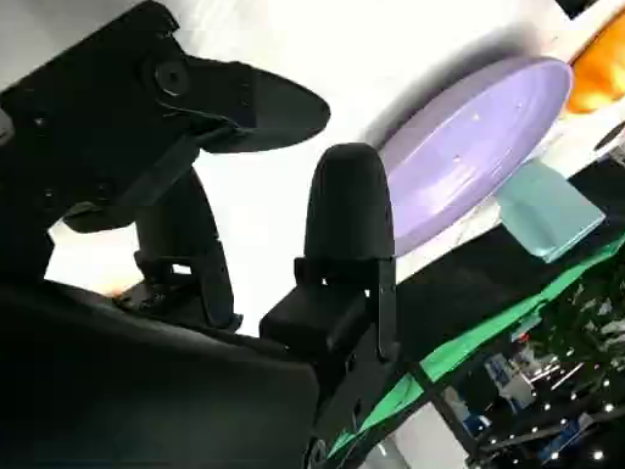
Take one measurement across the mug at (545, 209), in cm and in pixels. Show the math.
Actual span ≈ 8.2 cm
Opposite edges: (516, 239), (570, 185)
Span in the image = √((570 − 516)² + (239 − 185)²) = 76 px
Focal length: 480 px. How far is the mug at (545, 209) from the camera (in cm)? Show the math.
Distance = focal length × actual span ÷ span in the image = 480 × 8.2 ÷ 76 = 51.8 cm
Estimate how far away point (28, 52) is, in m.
0.127
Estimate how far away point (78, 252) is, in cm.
21.5
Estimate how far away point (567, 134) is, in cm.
53.3
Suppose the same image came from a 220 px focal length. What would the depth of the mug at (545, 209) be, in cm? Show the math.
Distance = focal length × actual span ÷ span in the image = 220 × 8.2 ÷ 76 = 23.7 cm
